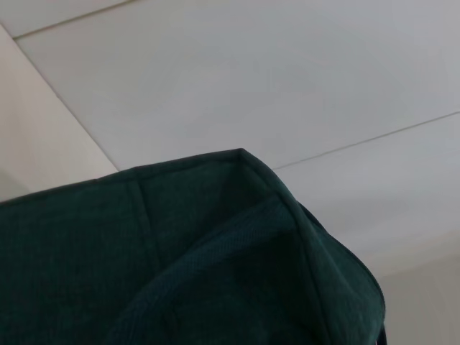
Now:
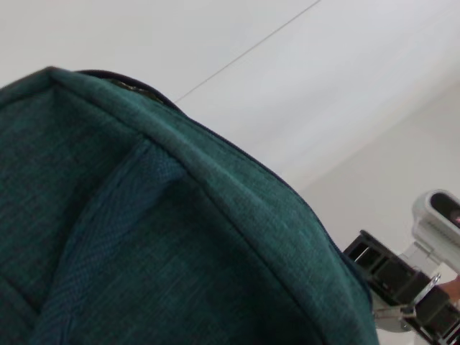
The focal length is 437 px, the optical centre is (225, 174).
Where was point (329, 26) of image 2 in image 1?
[427, 147]
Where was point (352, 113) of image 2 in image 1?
[420, 230]
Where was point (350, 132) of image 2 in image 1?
[412, 248]
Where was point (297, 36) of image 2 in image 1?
[394, 147]
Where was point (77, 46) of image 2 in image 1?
[200, 105]
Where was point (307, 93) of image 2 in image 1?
[384, 200]
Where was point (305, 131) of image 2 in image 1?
[368, 233]
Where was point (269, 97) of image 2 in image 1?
[347, 193]
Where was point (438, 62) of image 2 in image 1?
out of view
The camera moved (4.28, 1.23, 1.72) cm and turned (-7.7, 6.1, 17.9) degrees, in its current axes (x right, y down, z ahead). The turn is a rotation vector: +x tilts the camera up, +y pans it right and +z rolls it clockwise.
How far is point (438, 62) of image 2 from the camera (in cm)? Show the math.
In image 1: out of view, so can't triangulate
Depth ≈ 138.7 cm
